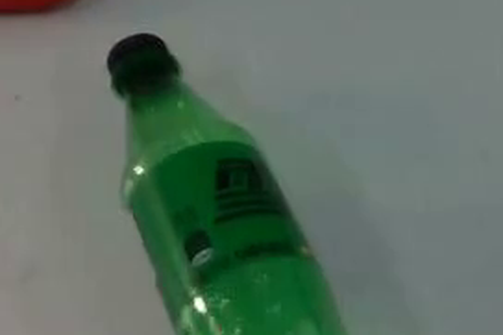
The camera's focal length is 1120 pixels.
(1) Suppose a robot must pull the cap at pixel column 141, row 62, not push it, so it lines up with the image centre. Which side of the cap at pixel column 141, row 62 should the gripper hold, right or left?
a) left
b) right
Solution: b
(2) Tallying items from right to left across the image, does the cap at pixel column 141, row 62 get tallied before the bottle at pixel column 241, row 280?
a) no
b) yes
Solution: a
